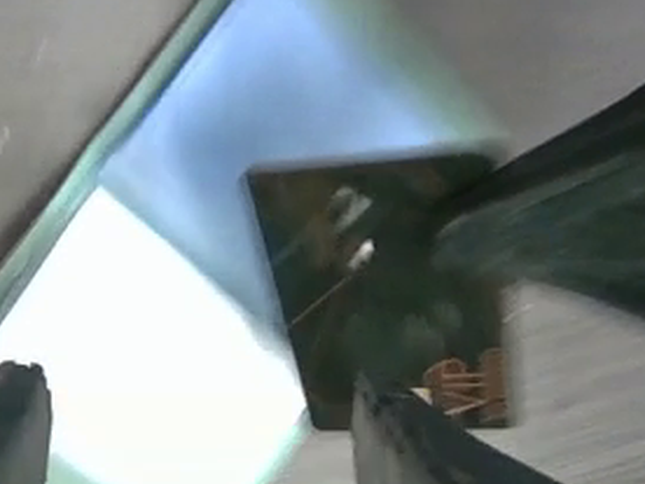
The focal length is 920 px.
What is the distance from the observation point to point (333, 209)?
0.191 meters

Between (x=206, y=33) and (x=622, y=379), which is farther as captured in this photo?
(x=622, y=379)

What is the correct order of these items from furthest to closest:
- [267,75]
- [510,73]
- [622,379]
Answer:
[622,379] → [510,73] → [267,75]

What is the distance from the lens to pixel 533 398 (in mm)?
323

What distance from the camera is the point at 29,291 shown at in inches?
9.03

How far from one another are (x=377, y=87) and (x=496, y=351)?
97mm

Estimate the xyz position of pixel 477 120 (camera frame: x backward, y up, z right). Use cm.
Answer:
(-29.0, 3.7, 4.7)

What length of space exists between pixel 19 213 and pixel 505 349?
4.79 inches

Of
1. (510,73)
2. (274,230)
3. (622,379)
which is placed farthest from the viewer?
(622,379)

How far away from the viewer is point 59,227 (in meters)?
0.231

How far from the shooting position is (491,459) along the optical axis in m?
0.103

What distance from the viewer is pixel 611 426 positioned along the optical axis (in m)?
0.345

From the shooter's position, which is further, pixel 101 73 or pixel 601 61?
pixel 601 61

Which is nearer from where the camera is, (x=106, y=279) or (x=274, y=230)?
(x=274, y=230)

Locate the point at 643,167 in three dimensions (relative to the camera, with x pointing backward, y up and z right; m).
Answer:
(-0.171, 0.013, 0.057)

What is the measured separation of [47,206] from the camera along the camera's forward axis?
0.228 m

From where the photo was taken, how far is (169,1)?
23.6 cm

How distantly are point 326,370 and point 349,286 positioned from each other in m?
0.019

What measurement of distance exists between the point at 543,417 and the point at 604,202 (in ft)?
0.543

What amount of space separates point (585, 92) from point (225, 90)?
5.02 inches

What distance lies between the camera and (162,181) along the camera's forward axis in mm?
241

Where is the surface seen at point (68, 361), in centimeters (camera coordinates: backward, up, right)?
(-23.7, -3.2, -6.7)

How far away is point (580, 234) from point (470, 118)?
111mm
